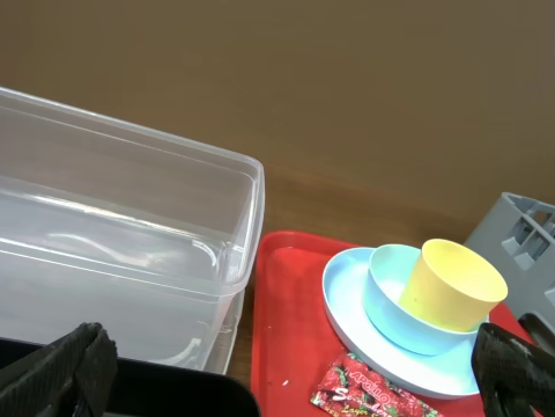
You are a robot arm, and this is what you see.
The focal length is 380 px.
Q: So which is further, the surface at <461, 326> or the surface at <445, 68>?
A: The surface at <445, 68>
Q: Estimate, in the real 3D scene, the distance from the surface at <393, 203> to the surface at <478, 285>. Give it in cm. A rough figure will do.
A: About 31 centimetres
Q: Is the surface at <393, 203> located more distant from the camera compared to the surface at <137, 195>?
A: Yes
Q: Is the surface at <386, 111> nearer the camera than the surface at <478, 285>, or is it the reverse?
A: The surface at <478, 285>
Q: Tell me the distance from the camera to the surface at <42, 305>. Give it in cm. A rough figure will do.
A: About 28 centimetres
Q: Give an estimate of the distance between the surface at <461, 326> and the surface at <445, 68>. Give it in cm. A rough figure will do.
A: About 40 centimetres
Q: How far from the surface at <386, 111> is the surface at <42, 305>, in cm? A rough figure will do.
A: About 50 centimetres
